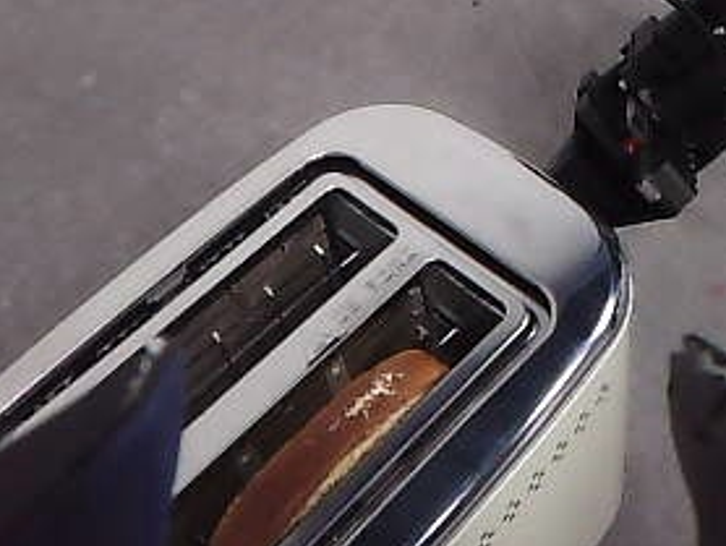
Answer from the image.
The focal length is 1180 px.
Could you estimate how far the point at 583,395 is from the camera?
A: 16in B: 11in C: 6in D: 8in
A

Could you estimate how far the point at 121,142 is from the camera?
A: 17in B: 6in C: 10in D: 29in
D

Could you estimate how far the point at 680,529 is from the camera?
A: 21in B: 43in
A

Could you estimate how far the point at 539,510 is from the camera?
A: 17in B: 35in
A

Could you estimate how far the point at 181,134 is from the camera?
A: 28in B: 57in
A

